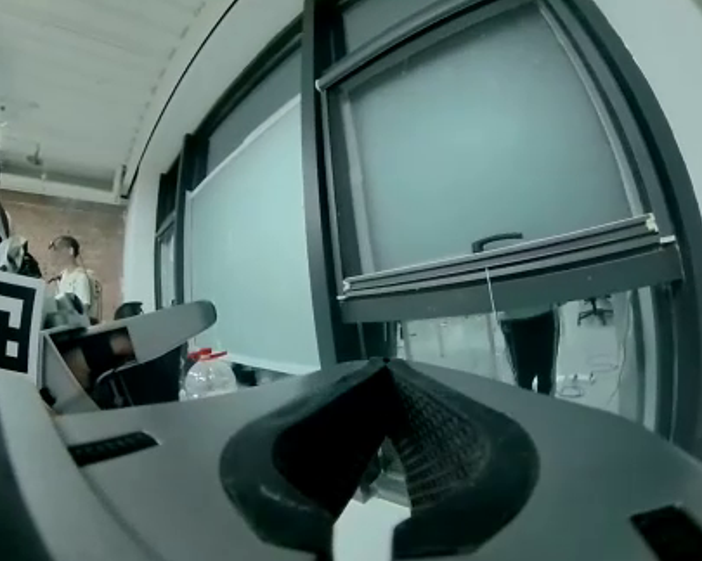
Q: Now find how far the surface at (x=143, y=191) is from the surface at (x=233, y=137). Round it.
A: 168 cm.
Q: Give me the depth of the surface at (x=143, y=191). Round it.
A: 244 cm.
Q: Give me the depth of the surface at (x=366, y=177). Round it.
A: 82 cm.
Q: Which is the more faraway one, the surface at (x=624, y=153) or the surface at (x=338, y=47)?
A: The surface at (x=338, y=47).
